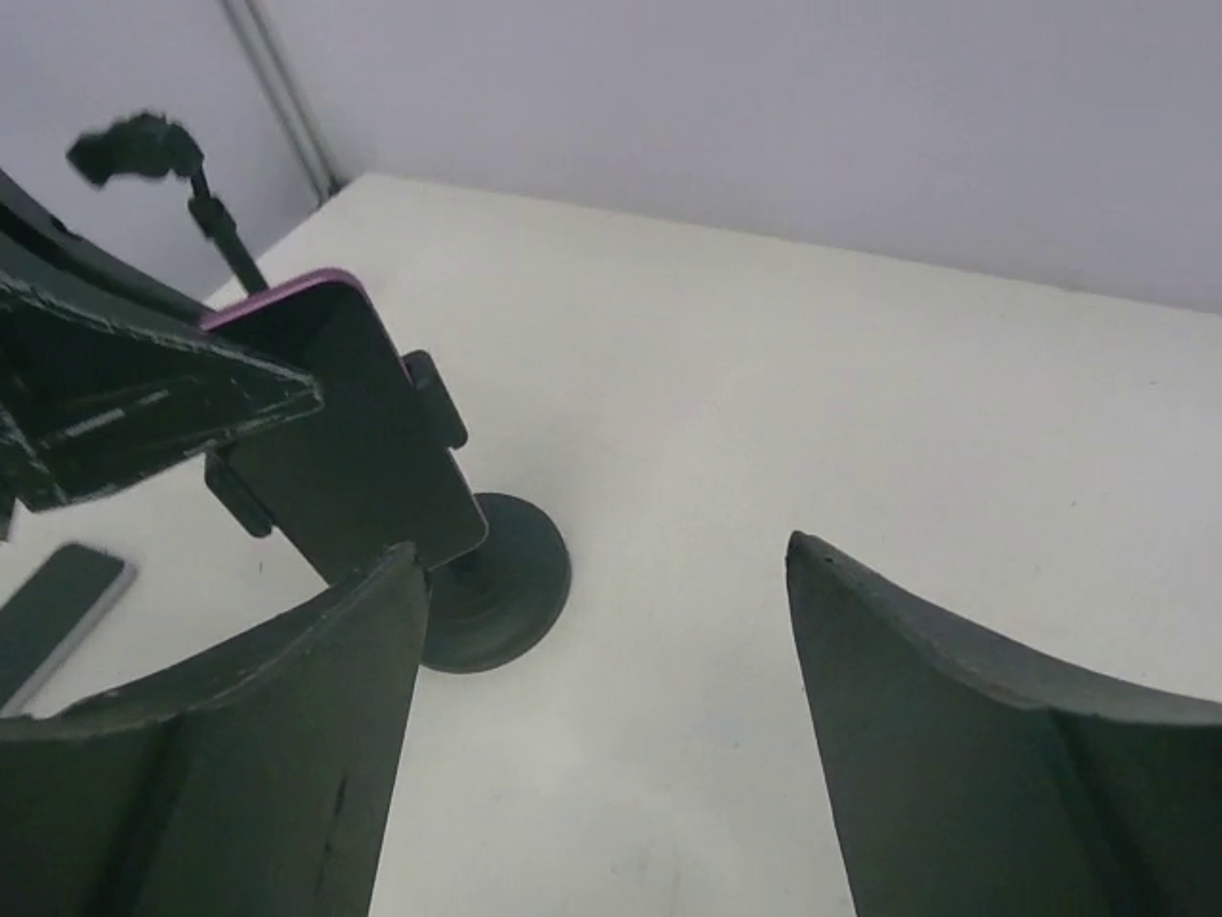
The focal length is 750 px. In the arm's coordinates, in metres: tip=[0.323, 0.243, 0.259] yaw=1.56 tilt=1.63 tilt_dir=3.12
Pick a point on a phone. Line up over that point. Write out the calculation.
Phone: pixel (354, 478)
Where the gripper would land: (701, 876)
Error right in the picture ≈ -0.110 m
Error up in the picture ≈ 0.099 m
Picture right, in the arm's axes = (cos(yaw), sin(yaw)) = (cos(1.56), sin(1.56)) = (0.011, 1.000)
Picture up, in the arm's axes = (-sin(yaw), cos(yaw)) = (-1.000, 0.011)
Move = error right * picture right + error up * picture up = -0.110 * (0.011, 1.000) + 0.099 * (-1.000, 0.011) = (-0.100, -0.109) m
New position = tip + move = (0.323, 0.243) + (-0.100, -0.109) = (0.223, 0.134) m
Distance to move = sqrt((-0.100)^2 + (-0.109)^2) = 0.148 m
Lined up before moving (within 0.02 m)? 0.148 >= 0.02, so no
